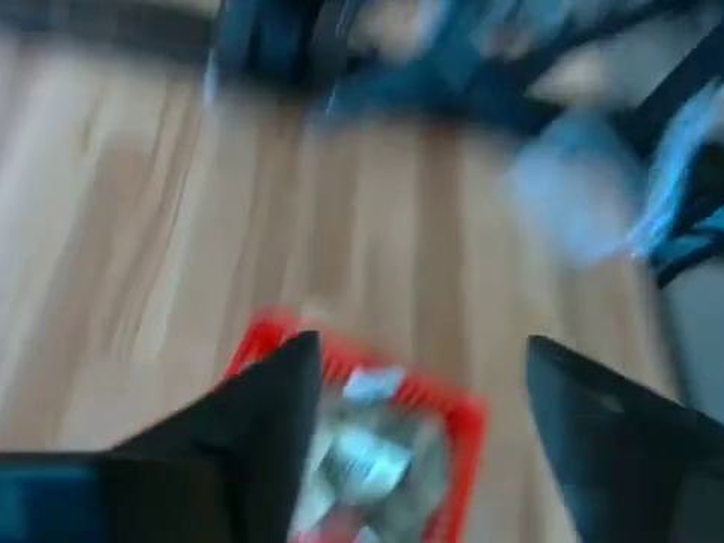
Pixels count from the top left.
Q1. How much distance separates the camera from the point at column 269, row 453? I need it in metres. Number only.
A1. 0.073

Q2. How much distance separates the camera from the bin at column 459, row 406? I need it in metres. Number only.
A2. 0.302

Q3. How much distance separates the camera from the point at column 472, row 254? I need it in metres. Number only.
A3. 0.410

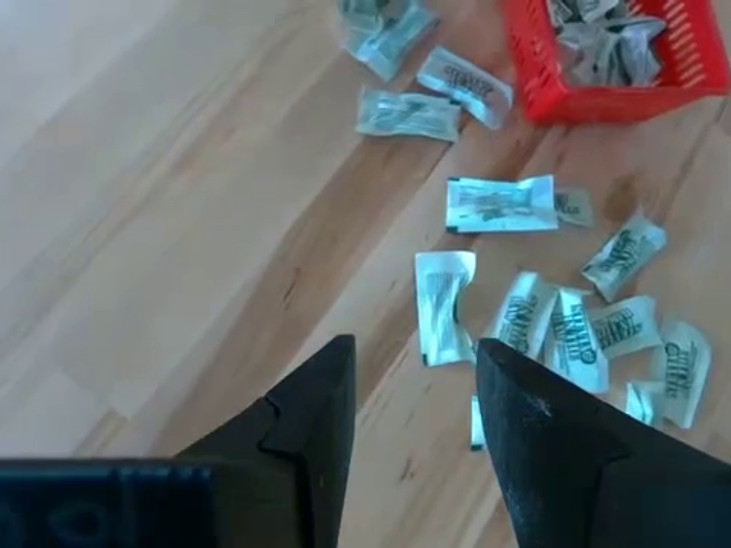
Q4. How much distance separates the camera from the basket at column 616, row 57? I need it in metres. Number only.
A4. 0.316

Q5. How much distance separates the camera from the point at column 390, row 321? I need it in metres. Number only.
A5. 0.266

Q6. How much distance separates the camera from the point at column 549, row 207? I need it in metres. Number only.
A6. 0.280

